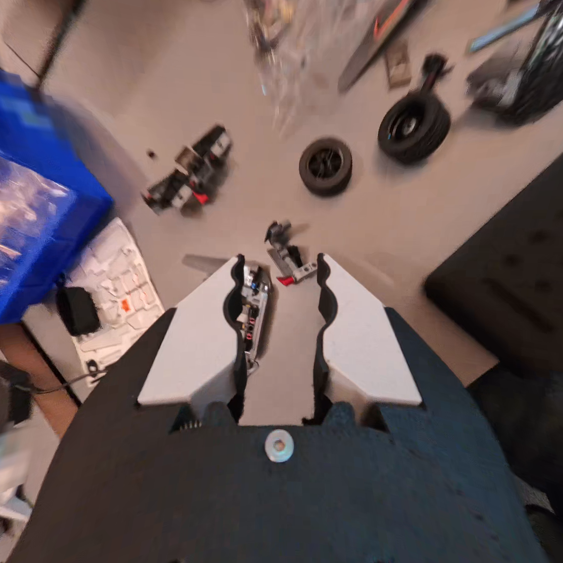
From the camera's point of view, which is nearer: the spot at [352, 397] or the spot at [541, 486]? -> The spot at [352, 397]
The grey tabletop near [188, 76] or the spot at [474, 257], farther from camera? -> The grey tabletop near [188, 76]
Compute the depth of the slim grey lego assembly near [254, 307] in camera coordinates. -> ~8.7 inches
From this vantage point, how far off is the spot at [429, 325]? -> ~7.6 inches
the depth at the spot at [425, 284]? -> ~7.4 inches
What's the distance from my viewpoint to the spot at [508, 405]? -> ~9.9 inches
Tell me the distance from the viewpoint to the spot at [466, 248]. -> ~6.9 inches
